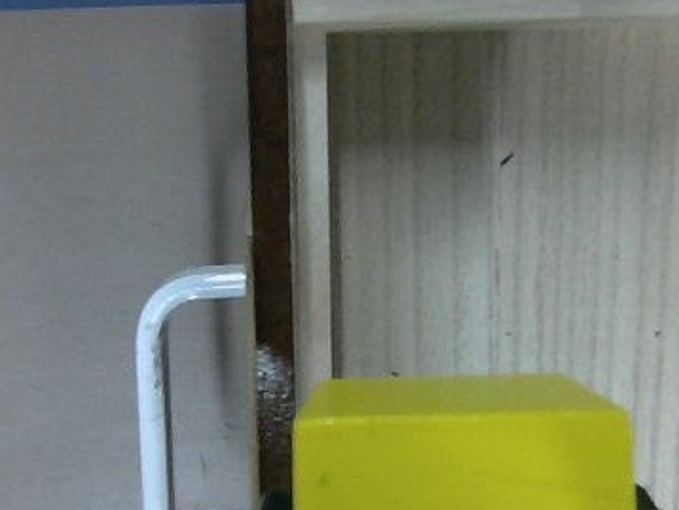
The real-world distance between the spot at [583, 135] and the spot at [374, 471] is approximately 184 mm.
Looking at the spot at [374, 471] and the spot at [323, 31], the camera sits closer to the spot at [374, 471].
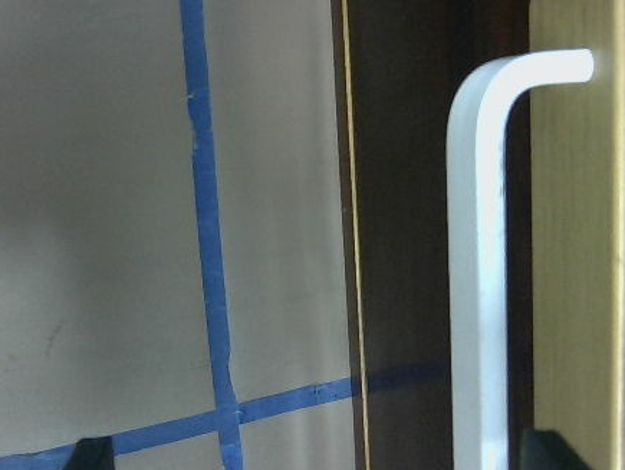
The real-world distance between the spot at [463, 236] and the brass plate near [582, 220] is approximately 29 mm.
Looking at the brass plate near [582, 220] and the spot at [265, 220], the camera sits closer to the brass plate near [582, 220].
